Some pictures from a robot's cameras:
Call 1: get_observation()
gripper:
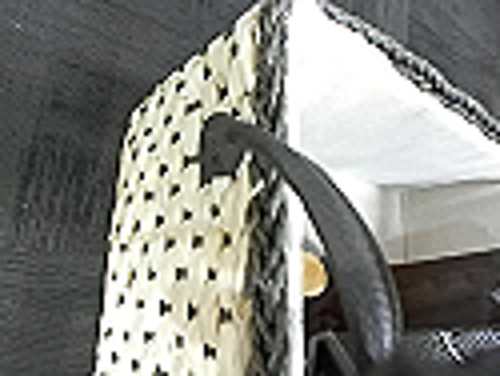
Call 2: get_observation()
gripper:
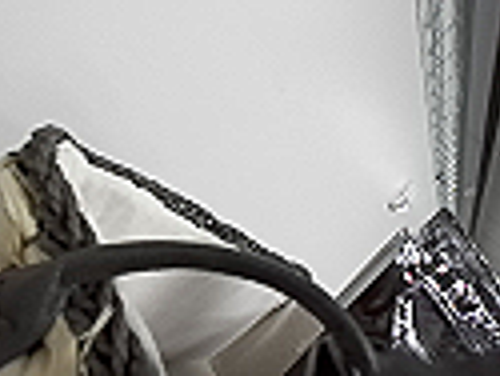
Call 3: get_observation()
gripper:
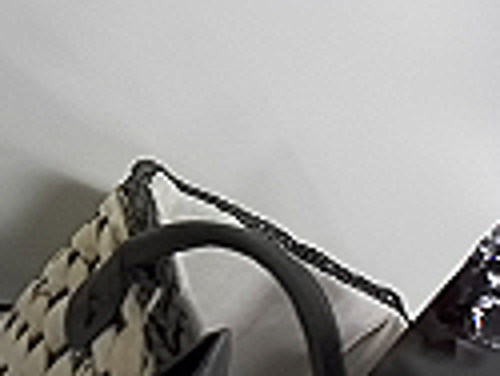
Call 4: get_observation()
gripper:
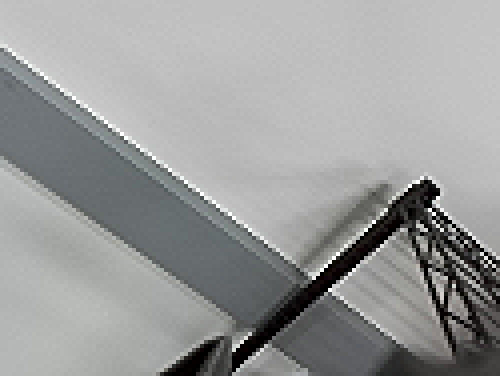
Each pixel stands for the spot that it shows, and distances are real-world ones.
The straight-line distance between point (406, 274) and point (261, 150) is 30.1 cm.
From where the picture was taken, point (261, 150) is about 48.6 cm away.
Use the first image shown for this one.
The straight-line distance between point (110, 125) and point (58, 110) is 7.5 cm.
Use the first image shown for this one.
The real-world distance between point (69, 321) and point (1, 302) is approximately 9.5 cm.
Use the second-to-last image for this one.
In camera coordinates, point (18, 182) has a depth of 29.3 cm.
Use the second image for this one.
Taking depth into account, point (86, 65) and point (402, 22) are 67.1 cm apart.
